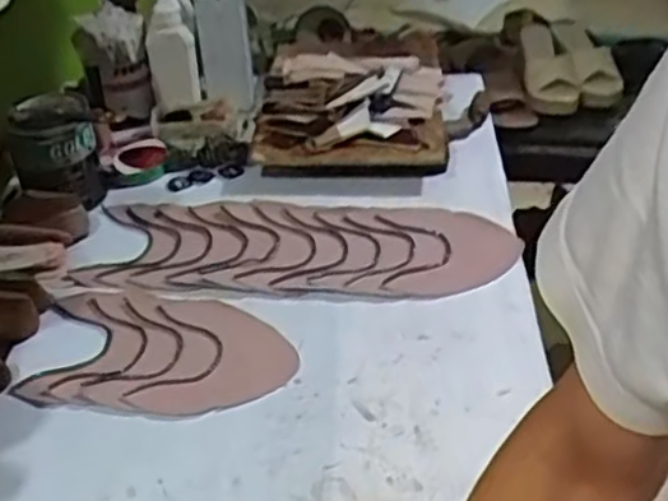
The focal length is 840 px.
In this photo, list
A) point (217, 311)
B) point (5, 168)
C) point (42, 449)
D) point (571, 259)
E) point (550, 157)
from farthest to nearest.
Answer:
point (550, 157), point (5, 168), point (217, 311), point (42, 449), point (571, 259)

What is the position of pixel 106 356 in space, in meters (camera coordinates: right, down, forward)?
(-0.243, 0.113, 0.877)

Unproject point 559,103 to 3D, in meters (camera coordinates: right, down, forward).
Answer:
(0.400, -0.259, 1.534)

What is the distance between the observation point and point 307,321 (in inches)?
36.51

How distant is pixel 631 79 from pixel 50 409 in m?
1.236

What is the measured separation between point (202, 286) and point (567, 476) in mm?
628

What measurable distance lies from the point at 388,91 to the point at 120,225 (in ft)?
1.369

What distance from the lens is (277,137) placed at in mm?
1140

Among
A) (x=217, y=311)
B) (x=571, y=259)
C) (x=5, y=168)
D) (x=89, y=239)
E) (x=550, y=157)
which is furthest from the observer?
(x=550, y=157)

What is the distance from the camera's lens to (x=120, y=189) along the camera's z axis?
1134mm

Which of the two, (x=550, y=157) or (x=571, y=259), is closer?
(x=571, y=259)

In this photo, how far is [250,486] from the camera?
0.754 meters

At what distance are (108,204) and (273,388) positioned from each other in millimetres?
397

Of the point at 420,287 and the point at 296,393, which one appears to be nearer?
the point at 296,393

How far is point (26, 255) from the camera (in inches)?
39.79

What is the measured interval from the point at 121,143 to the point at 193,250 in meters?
0.266

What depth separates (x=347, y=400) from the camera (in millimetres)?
823

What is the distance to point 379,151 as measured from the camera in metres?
1.124

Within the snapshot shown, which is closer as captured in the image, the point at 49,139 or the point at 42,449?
the point at 42,449

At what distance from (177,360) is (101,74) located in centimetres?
53.0

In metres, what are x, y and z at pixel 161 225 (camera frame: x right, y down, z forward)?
(-0.223, -0.033, 1.074)

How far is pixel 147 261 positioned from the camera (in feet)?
3.326

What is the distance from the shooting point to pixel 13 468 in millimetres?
768
